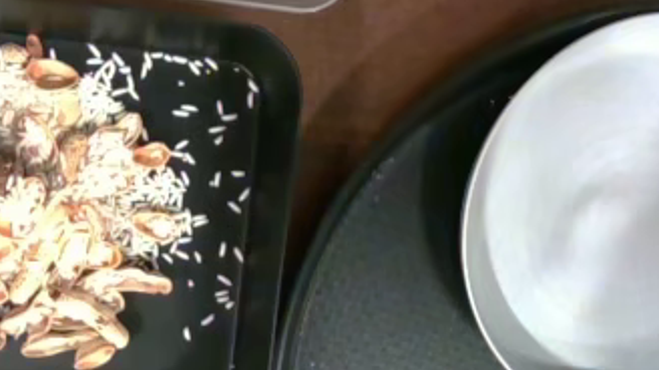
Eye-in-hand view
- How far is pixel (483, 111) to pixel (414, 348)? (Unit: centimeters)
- About 11.4 centimeters.
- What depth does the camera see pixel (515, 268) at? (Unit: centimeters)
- About 31.9 centimeters.
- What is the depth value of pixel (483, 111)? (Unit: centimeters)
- About 31.0 centimeters.
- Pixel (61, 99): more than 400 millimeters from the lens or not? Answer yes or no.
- No.
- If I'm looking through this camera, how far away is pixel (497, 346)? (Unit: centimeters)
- About 30.9 centimeters.
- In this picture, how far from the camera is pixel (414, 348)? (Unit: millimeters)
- About 312 millimeters.
